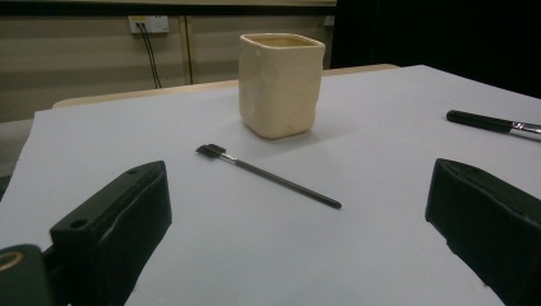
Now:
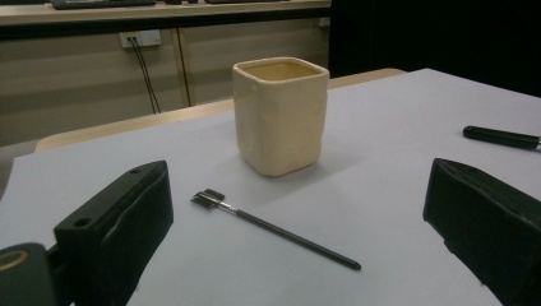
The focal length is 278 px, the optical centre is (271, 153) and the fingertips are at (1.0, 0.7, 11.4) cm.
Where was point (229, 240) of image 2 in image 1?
[228, 181]
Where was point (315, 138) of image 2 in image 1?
[310, 105]
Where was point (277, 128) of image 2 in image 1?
[276, 90]
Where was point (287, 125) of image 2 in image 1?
[285, 89]
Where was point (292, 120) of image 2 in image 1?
[290, 85]
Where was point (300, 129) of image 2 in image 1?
[296, 94]
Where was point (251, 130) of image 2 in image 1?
[253, 94]
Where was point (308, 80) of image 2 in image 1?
[306, 50]
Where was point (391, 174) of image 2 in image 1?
[377, 144]
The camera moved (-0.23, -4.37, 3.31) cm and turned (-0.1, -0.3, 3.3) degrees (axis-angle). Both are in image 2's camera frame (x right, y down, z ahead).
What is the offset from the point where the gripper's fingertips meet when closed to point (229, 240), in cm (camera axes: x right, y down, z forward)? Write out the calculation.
Same point in image 1: (228, 181)
Lens distortion: small
Without the rotation = (228, 181) rotated by (0.1, 0.3, -3.3) degrees = (231, 183)
Shift in y = 183 - 240 = -57 px
Pixels from centre = 183 - 153 = 30 px
Depth = (focal length * move down - pixels from centre * move ahead) / shift = (278 * (-4.37) - 30 * 3.31) / (-57) = (-1214.86 - 99.3) / (-57) = -1314.16 / (-57) = 23.1 cm
Right of the camera = (x - centre x) * depth / focal length = (229 - 271) * 23.1 / 278 = -3.5 cm
Down from the camera = (y - centre y) * depth / focal length = (240 - 153) * 23.1 / 278 = 7.2 cm
From the fingertips = (right, down, depth) - fingertips = (-3.5, 7.2, 23.1) - (1.0, 0.7, 11.4) = (-4.5, 6.5, 11.7) cm
Would the fingertips close on that exact spot? no
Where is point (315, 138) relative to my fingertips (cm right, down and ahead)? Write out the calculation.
Same point in image 1: (310, 105)
Lens distortion: small
Without the rotation = (310, 105) rotated by (0.1, 0.3, -3.3) degrees = (309, 102)
Shift in y = 102 - 138 = -36 px
Pixels from centre = 102 - 153 = -51 px
Depth = (focal length * move down - pixels from centre * move ahead) / shift = (278 * (-4.37) - (-51) * 3.31) / (-36) = (-1214.86 - (-168.81)) / (-36) = -1046.05 / (-36) = 29.1 cm
Right of the camera = (x - centre x) * depth / focal length = (315 - 271) * 29.1 / 278 = 4.6 cm
Down from the camera = (y - centre y) * depth / focal length = (138 - 153) * 29.1 / 278 = -1.6 cm
From the fingertips = (right, down, depth) - fingertips = (4.6, -1.6, 29.1) - (1.0, 0.7, 11.4) = (3.6, -2.3, 17.7) cm
Would the fingertips close on that exact spot? no
